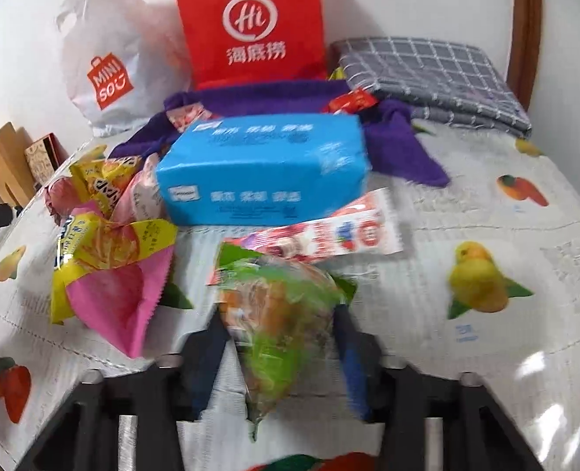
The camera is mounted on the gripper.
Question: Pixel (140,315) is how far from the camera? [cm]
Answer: about 13.8 cm

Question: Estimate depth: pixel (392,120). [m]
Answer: about 0.276 m

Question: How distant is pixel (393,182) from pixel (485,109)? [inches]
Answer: about 10.1 in

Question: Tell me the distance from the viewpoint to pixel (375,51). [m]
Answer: about 0.398 m

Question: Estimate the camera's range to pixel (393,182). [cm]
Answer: about 23.7 cm

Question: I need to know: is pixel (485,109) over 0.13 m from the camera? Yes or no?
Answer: yes

